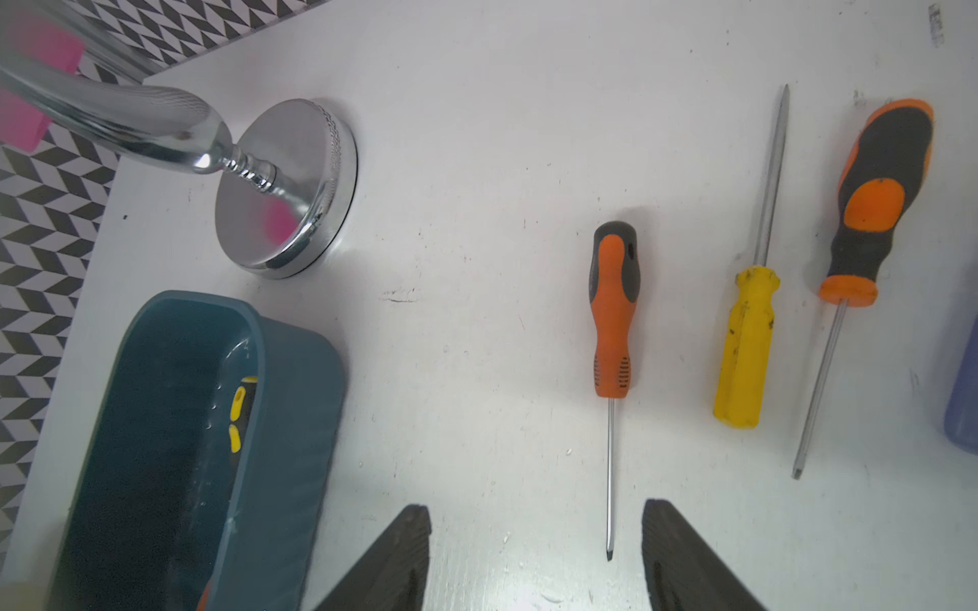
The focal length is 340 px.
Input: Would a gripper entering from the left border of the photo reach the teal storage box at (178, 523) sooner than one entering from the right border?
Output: yes
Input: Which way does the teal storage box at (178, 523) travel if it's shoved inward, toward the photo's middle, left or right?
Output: right
